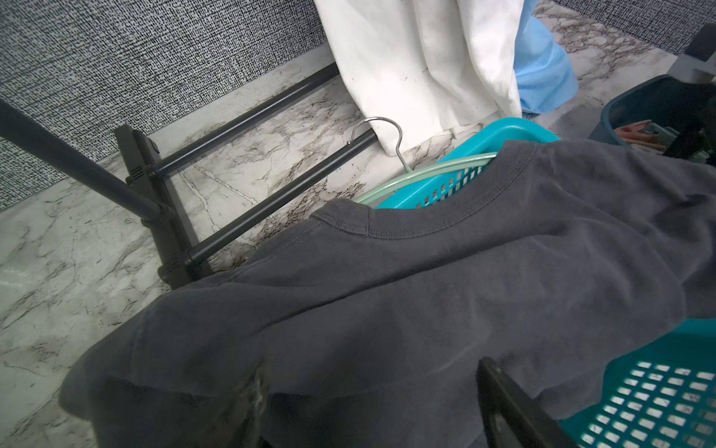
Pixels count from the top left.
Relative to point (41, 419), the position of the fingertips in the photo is higher.
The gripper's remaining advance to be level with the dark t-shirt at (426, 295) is 6.5 centimetres.
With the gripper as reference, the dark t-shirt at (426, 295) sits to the right.
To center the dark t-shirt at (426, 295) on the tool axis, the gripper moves 4.0 centimetres to the right and 2.3 centimetres down.
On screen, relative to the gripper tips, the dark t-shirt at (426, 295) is higher.
